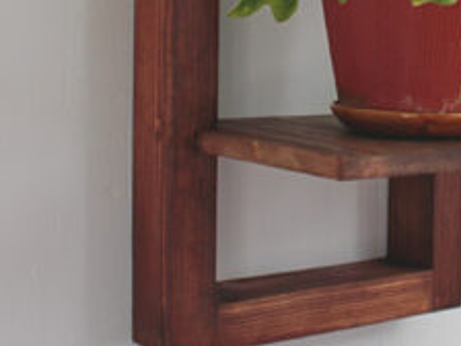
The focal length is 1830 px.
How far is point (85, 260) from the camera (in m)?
1.227
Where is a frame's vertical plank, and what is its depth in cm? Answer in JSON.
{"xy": [175, 58], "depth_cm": 121.7}
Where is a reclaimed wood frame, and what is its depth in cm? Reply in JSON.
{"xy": [274, 143], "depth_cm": 118.6}
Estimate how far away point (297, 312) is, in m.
1.272
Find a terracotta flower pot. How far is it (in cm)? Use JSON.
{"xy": [404, 33], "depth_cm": 121.1}
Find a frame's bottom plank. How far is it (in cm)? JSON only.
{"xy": [317, 301], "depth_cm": 128.5}
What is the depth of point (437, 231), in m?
1.364
